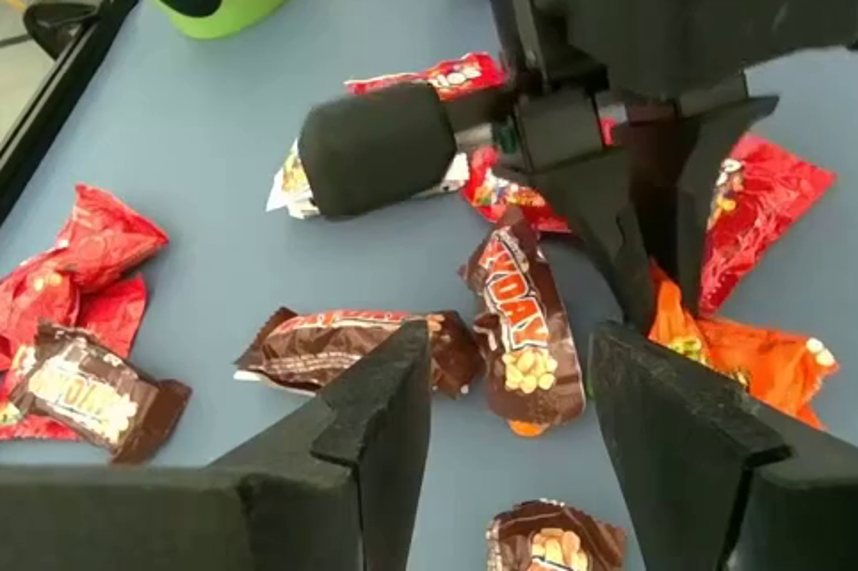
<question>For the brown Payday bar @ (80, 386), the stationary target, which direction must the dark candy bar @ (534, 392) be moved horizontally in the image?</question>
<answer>Left</answer>
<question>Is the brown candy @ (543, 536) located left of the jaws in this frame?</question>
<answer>No</answer>
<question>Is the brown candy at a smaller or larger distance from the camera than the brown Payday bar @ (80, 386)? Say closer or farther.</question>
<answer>Closer</answer>
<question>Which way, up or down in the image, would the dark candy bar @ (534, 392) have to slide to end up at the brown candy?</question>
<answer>Down</answer>
